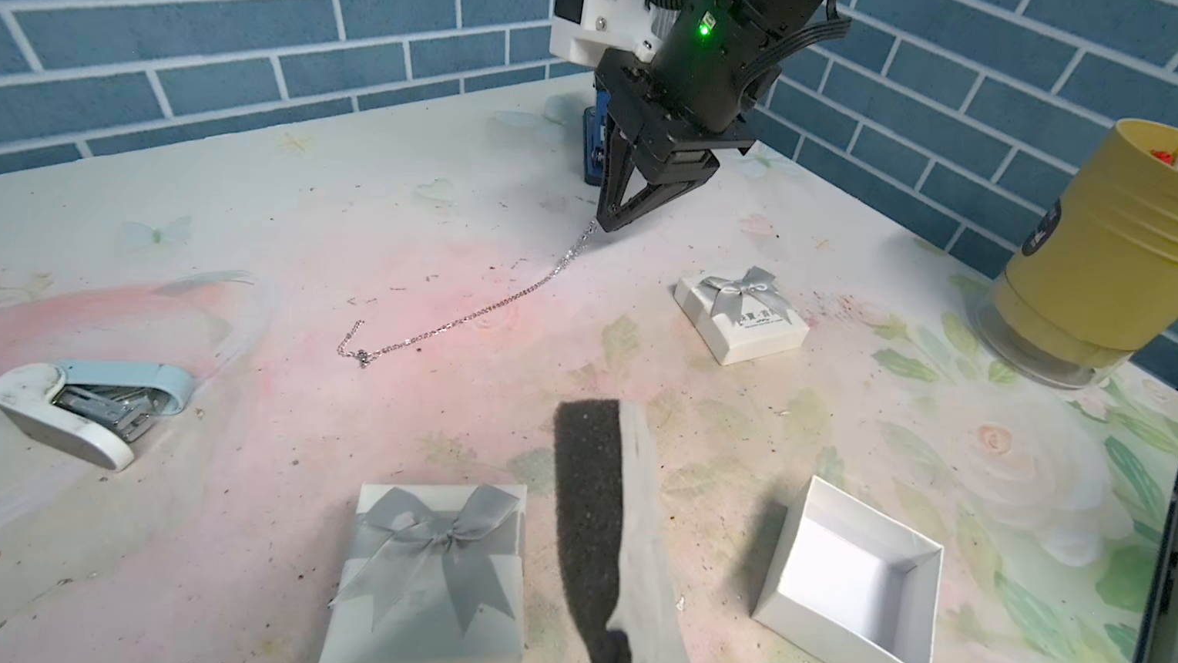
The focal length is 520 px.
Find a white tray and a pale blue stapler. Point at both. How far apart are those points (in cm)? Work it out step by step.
White tray: pixel (849, 591), depth ≈ 27.2 cm
Pale blue stapler: pixel (92, 401), depth ≈ 25.2 cm
Gap across the image ≈ 38.8 cm
Depth gap = 27.2 − 25.2 = 2.0 cm
Total distance = √(gap across the image² + depth gap²) = √(38.8² + 2.0²) = 38.9 cm
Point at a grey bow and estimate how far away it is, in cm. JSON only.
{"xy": [483, 573], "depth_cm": 20.9}
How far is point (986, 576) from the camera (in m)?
0.299
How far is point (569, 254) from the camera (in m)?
0.413
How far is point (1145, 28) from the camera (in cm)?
42.3
